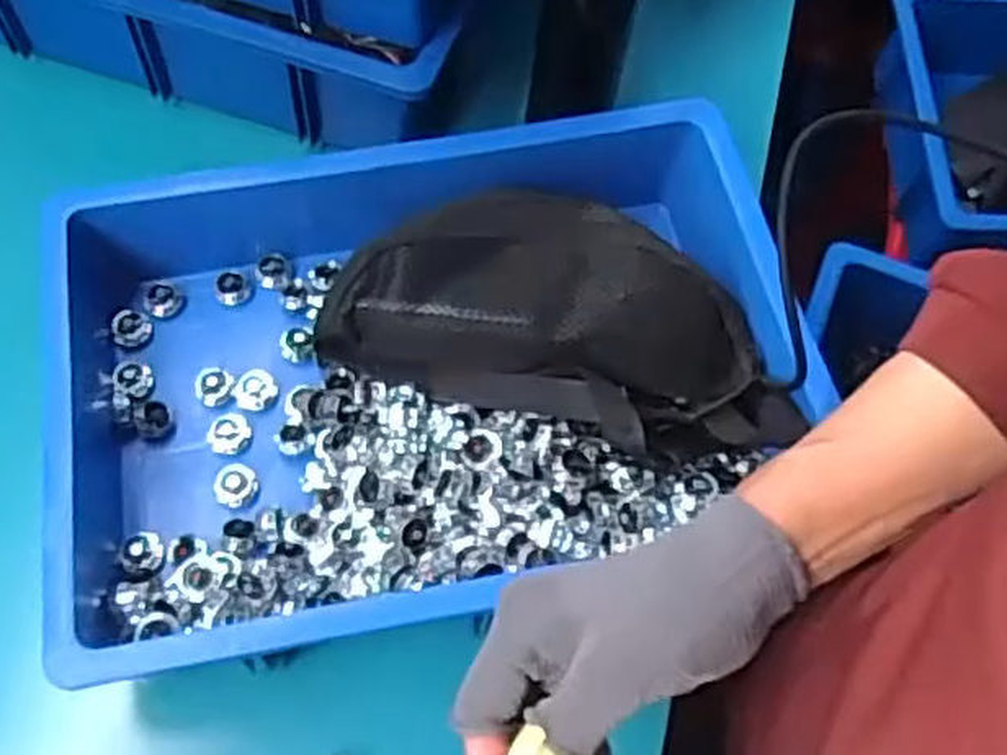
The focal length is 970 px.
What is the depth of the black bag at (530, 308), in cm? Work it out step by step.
Edges: (327, 290), (807, 425)
True span ≈ 31.2 cm
Span in the image = √((807 - 327)² + (425 - 290)²) = 499 px
Depth = focal length × true span / span in the image = 970 × 31.2 / 499 = 60.6 cm
